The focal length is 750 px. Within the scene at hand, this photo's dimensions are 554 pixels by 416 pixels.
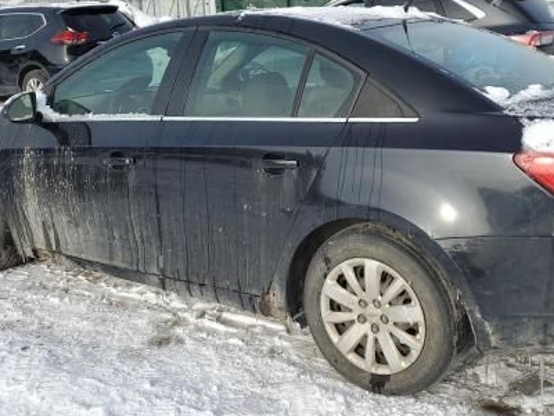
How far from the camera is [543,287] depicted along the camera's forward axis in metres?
2.67

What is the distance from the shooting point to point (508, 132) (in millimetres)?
2688

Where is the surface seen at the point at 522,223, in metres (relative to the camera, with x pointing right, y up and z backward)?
(0.88, -0.06, -2.64)

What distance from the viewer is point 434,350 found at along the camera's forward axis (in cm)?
290

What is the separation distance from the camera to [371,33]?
3.25 m

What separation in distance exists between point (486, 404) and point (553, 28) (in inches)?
255

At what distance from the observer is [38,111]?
14.2 ft

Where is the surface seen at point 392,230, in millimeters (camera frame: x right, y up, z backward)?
(456, -90, -2946)

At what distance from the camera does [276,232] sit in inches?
128

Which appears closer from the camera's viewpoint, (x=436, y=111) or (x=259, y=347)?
(x=436, y=111)

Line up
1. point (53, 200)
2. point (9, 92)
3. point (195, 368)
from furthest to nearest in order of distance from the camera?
point (9, 92), point (53, 200), point (195, 368)

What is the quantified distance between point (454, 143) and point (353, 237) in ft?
1.84

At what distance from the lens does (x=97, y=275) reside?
4.80 m

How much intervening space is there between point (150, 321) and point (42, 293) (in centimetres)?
86

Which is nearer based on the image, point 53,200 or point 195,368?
point 195,368

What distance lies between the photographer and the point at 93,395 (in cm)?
327

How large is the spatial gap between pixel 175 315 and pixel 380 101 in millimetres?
1771

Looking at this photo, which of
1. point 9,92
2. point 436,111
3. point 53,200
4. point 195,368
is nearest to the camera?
point 436,111

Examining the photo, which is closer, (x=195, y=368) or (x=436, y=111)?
(x=436, y=111)

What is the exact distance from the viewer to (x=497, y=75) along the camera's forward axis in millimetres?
3278

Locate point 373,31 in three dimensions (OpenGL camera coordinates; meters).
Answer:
(0.43, 0.79, -3.31)

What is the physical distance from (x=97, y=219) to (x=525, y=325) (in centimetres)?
229

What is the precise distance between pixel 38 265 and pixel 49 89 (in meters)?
1.25
